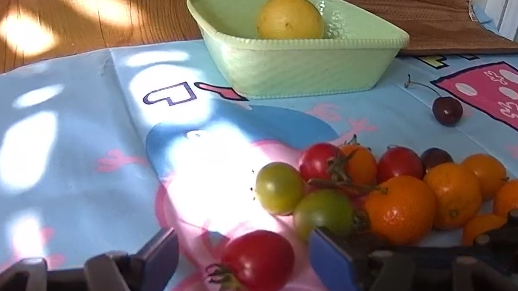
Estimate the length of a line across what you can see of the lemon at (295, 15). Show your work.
Physical size ≈ 6.1 cm
Edges: (257, 15), (321, 15)
Size in the image = 321 - 257 = 64 px
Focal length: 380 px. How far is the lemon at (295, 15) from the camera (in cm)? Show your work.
Distance from the camera = focal length * physical size / size in the image = 380 * 6.1 / 64 = 36.2 cm
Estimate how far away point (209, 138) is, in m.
0.24
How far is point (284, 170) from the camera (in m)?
0.19
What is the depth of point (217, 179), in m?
0.21
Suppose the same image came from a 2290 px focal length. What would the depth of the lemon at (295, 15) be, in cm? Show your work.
Distance from the camera = focal length * physical size / size in the image = 2290 * 6.1 / 64 = 218.3 cm
